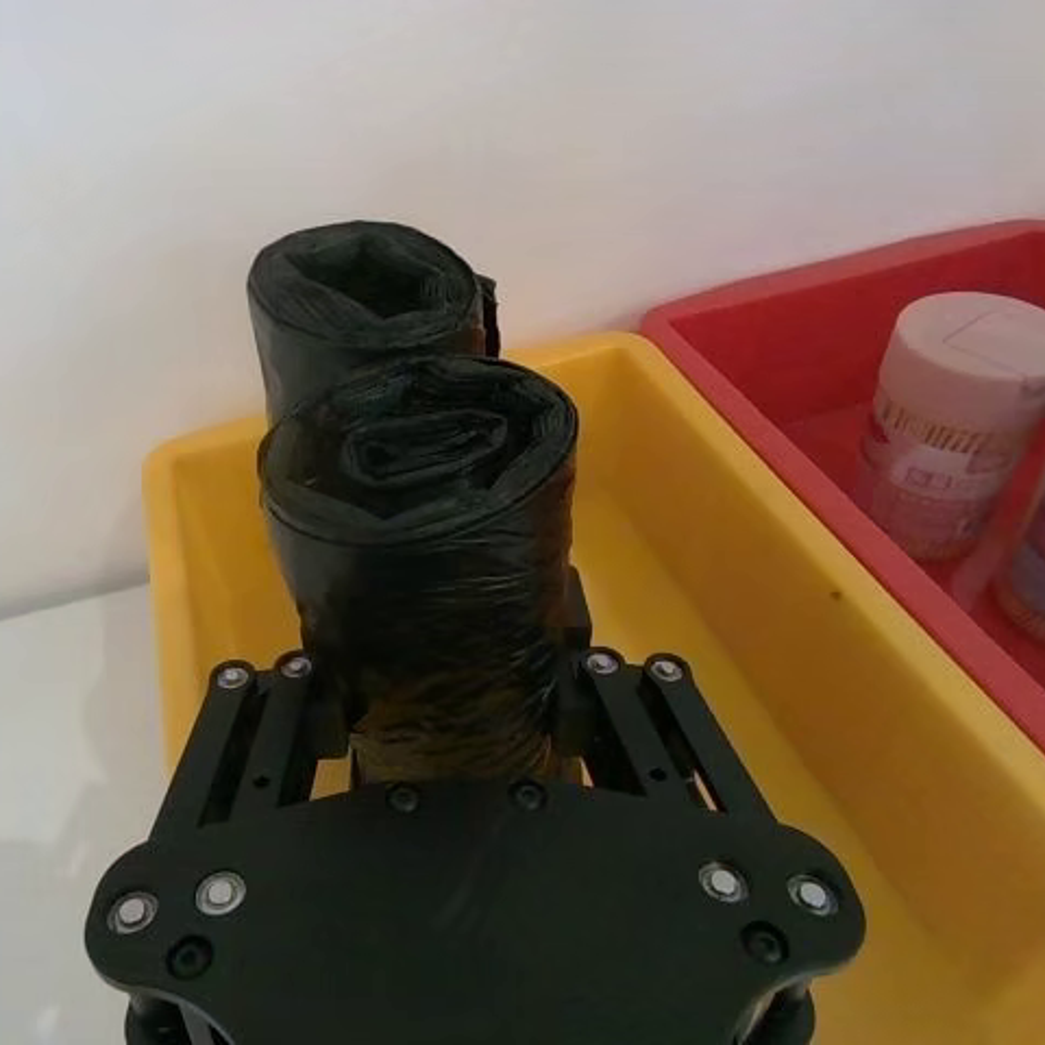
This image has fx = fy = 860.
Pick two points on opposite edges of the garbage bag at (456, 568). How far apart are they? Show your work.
True size ≈ 4.7 cm
Edges: (281, 568), (567, 568)
Apparent size = 567 - 281 = 286 px
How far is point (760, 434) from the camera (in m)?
0.263
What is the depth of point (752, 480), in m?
0.247
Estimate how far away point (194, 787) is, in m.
0.130
